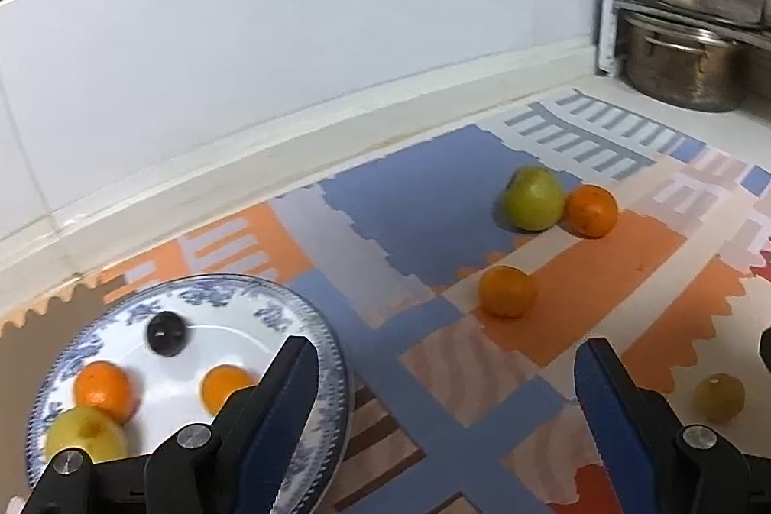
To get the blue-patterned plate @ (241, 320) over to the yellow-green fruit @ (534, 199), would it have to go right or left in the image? right
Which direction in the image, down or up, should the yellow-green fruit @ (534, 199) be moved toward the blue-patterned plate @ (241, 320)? down
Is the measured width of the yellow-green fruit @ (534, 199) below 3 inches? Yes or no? yes
